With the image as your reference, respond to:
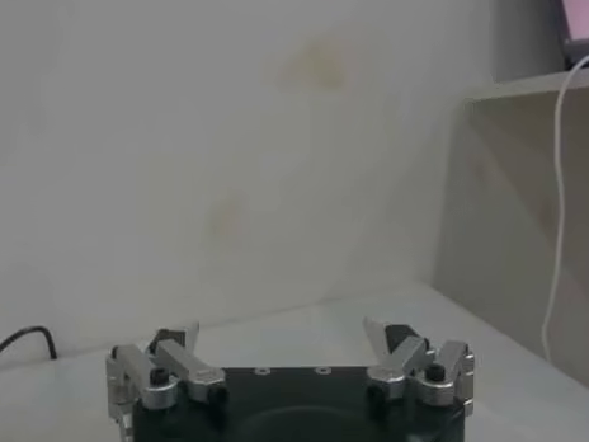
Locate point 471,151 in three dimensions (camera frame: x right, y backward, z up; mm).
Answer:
(246, -604, 96)

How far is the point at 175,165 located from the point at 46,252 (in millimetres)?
194

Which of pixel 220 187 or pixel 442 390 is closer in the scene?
pixel 442 390

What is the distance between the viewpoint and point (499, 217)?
25.06 inches

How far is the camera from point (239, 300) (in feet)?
1.88

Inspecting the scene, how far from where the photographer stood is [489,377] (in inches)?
15.48

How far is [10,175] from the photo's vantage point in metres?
0.47

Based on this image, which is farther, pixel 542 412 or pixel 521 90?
pixel 521 90

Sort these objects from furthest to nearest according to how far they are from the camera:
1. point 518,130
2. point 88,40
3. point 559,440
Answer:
point 518,130
point 88,40
point 559,440

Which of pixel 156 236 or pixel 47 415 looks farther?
pixel 156 236

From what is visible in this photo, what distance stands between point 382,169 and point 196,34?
293mm

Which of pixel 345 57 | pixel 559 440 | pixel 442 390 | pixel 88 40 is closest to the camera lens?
pixel 442 390

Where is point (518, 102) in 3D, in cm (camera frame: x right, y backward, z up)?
(30.6, -59.9, 16.3)

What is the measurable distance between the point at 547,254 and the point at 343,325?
36.3 cm

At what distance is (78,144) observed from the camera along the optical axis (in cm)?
48.1

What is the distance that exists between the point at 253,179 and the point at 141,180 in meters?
0.14

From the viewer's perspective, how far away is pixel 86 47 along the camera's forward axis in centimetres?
46.4

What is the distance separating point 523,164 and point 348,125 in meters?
0.27

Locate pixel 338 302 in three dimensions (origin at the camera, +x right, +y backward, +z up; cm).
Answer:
(6.1, -59.4, -11.5)

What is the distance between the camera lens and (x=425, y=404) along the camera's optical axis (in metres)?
0.14

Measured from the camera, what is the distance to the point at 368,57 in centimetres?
54.4

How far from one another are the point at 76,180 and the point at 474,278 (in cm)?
57.5

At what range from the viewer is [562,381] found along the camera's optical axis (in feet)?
1.24
